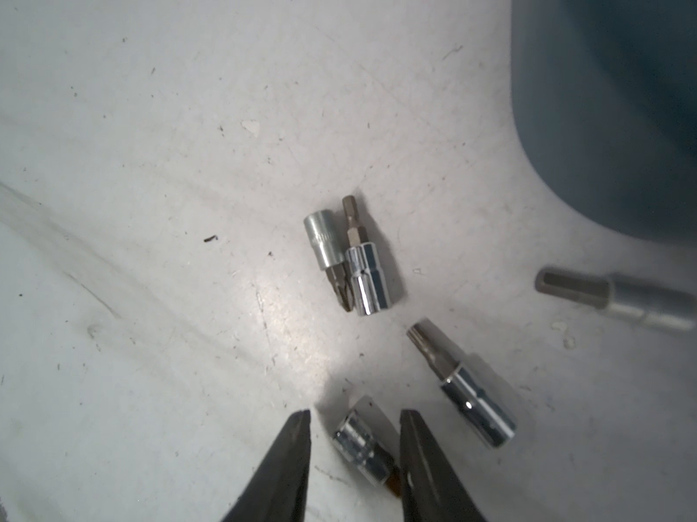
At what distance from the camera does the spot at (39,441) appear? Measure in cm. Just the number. 14.6
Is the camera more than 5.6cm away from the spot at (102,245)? yes
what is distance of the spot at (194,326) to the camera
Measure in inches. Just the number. 4.8
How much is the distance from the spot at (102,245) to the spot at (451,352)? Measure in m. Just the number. 0.156
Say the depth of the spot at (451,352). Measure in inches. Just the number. 3.7
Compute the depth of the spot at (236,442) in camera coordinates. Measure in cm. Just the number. 11.5
